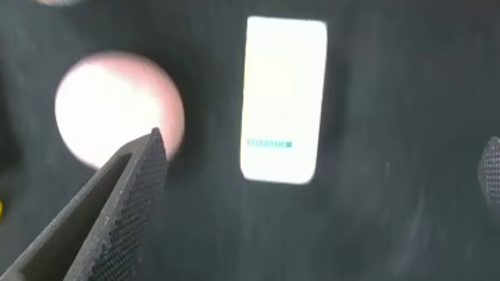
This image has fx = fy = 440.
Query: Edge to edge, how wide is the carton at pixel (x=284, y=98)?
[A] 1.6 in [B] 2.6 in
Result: [A]
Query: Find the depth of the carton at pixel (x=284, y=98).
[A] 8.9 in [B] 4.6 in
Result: [A]
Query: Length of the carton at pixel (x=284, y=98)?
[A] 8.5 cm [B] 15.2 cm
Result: [A]
